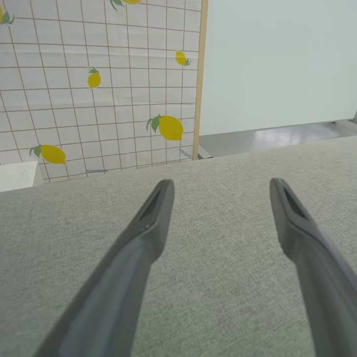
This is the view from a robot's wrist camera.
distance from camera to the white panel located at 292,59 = 38.3 inches.
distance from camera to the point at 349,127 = 52.1 inches.
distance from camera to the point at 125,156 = 30.6 inches.
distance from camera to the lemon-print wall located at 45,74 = 23.5 inches.
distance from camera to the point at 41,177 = 27.5 inches.
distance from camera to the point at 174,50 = 25.7 inches.
